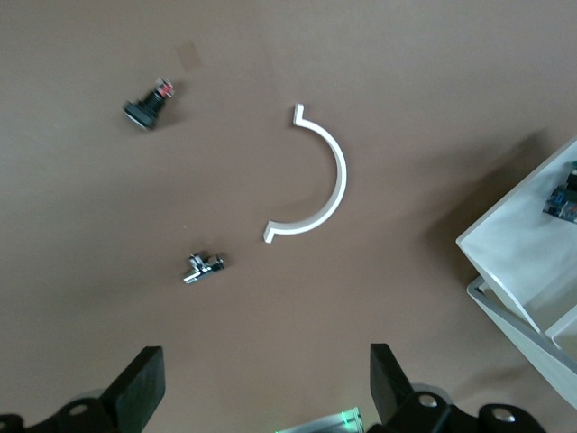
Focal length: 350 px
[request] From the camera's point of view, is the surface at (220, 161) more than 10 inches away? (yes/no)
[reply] Yes.
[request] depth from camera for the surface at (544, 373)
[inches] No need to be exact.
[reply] 21
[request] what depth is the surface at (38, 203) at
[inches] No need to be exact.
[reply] 18
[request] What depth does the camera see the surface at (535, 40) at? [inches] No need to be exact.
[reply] 19
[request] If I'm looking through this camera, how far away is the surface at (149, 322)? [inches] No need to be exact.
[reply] 21
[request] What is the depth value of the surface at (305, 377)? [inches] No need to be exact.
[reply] 24
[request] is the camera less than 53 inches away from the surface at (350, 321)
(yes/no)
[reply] Yes.
